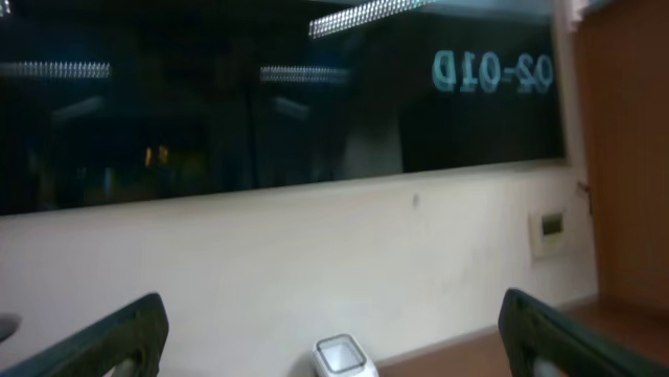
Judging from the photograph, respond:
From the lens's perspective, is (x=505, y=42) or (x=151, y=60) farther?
(x=505, y=42)

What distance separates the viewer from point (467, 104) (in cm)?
84.3

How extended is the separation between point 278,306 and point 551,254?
2.448 feet

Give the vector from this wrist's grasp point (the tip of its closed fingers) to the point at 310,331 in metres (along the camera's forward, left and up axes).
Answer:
(0.584, 0.047, -0.251)

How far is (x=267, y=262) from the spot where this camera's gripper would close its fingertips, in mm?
585

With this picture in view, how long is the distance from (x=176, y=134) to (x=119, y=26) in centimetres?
20.7

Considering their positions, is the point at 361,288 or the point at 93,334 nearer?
the point at 93,334

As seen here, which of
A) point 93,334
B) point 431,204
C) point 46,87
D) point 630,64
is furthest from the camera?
point 630,64

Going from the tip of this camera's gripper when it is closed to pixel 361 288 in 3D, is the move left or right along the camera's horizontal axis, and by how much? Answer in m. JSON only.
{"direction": "right", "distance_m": 0.057}

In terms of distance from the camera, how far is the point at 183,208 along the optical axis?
61.0cm

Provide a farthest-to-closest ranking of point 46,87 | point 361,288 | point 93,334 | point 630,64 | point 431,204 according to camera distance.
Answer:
point 630,64 > point 431,204 > point 361,288 > point 46,87 > point 93,334

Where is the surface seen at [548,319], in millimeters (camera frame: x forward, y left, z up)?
(77, -49, -30)

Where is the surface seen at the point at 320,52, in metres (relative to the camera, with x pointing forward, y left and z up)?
(0.712, 0.030, 0.286)

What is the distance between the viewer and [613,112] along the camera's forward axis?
0.932 meters

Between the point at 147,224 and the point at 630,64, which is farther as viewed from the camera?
the point at 630,64

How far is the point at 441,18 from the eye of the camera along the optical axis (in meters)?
0.828

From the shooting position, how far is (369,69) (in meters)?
0.750

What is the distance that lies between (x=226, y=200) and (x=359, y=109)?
33.7 centimetres

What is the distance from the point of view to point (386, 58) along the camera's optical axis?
0.767 metres

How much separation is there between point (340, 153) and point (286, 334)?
378 mm

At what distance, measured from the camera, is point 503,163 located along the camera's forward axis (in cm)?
87.2

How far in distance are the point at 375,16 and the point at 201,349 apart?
77.3 cm

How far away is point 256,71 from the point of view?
66.4 centimetres

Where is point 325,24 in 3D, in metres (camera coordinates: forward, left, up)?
(0.719, 0.019, 0.350)

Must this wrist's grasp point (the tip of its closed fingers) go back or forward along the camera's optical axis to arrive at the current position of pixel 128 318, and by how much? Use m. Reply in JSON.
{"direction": "back", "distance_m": 0.018}

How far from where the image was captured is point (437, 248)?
790mm

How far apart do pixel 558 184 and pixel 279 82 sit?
2.642 ft
